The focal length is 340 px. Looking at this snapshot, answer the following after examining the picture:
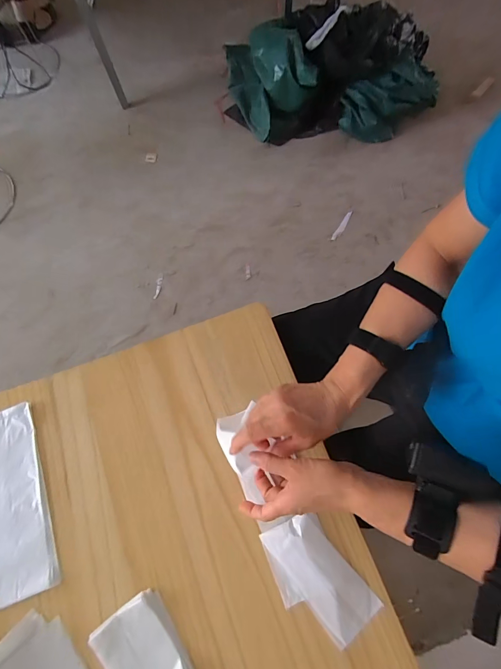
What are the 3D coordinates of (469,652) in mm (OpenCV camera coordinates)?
(460, 663, 716)

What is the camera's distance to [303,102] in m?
1.153

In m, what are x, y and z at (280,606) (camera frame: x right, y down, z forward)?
(0.039, 0.343, 0.438)

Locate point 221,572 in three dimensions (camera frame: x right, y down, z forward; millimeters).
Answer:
(-37, 309, 453)

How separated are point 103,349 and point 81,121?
824 millimetres

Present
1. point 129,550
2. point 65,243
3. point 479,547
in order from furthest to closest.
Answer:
point 65,243
point 129,550
point 479,547

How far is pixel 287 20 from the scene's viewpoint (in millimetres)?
1163

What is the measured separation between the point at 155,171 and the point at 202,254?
35.8 cm

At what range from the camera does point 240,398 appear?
515mm

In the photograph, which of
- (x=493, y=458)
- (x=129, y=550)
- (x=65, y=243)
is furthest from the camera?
(x=65, y=243)

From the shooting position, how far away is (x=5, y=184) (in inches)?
49.63

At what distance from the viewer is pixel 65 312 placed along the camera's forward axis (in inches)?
42.30

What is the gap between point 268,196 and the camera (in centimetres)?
115.0

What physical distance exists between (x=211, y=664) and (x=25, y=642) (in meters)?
0.221

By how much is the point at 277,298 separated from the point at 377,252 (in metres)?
0.376

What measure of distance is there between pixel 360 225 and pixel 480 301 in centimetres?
92.3

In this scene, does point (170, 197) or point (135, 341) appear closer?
point (135, 341)

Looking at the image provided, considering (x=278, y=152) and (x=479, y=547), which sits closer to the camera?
(x=479, y=547)

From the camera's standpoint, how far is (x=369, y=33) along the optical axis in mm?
1041

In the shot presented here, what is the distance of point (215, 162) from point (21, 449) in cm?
105.6

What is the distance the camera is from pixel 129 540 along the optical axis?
0.469 metres

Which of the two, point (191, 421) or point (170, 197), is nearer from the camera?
point (191, 421)

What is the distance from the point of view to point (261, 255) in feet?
3.666
